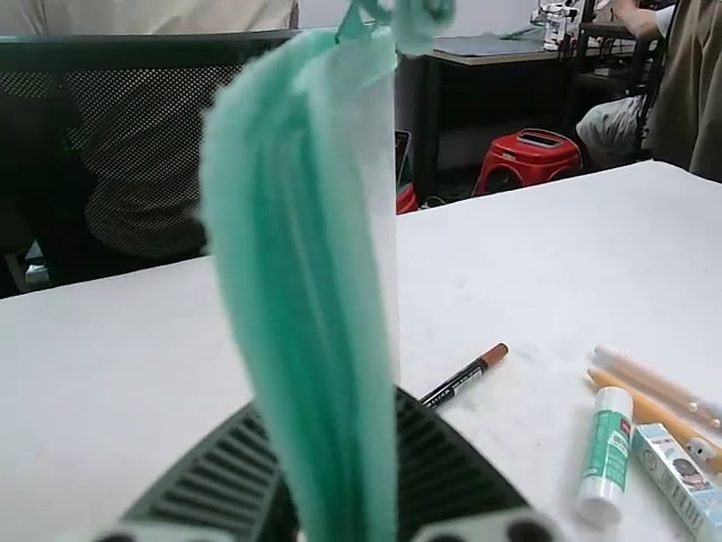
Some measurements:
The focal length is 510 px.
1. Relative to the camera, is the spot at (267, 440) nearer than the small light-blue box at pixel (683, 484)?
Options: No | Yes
Yes
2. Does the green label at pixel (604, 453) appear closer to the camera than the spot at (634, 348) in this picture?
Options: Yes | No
Yes
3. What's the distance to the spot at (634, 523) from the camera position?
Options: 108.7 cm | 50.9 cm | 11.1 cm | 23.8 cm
23.8 cm
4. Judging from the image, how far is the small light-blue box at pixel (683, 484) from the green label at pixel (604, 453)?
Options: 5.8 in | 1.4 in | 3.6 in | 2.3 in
1.4 in
